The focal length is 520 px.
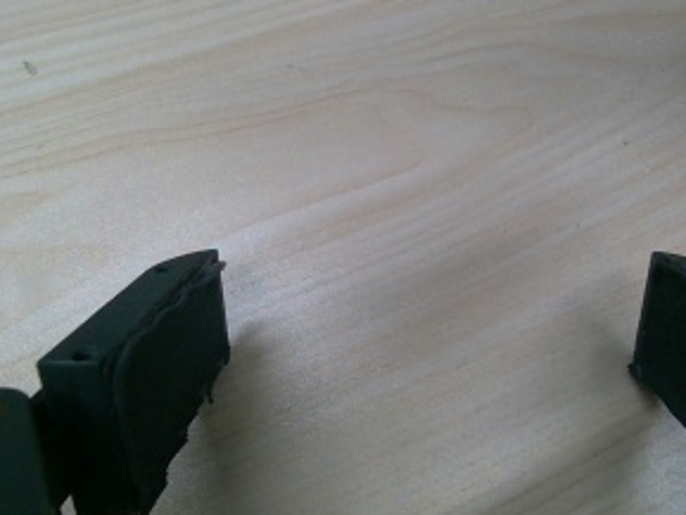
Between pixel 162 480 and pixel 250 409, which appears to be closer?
pixel 162 480

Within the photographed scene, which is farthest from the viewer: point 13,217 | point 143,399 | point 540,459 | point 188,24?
point 188,24

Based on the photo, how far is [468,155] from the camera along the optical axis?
0.123 metres

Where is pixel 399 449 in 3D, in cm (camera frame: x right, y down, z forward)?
(1.0, 3.5, 9.3)

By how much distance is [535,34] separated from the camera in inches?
5.58

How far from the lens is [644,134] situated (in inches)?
4.82

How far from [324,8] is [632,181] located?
0.100 metres

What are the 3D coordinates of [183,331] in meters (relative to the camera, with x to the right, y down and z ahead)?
(-0.023, 0.011, 0.076)

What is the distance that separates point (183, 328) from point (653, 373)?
7.9cm

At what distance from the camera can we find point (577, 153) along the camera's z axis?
121 mm

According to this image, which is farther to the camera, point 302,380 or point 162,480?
point 302,380

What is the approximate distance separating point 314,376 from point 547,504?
4.8cm

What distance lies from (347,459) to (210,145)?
8.1cm

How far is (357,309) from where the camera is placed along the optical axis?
10.7 centimetres

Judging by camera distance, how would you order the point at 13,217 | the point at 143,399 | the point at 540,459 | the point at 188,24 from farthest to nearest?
the point at 188,24
the point at 13,217
the point at 540,459
the point at 143,399

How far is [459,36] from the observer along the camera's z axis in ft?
0.470

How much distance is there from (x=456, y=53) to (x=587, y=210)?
0.058m

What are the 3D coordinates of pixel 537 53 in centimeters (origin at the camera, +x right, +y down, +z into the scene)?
(5.4, -5.7, 13.8)

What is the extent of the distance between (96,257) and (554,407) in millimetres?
101

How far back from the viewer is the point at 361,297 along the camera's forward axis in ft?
0.354

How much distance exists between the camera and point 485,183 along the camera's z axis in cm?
11.9

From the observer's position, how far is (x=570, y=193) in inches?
4.56

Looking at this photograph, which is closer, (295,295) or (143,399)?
(143,399)
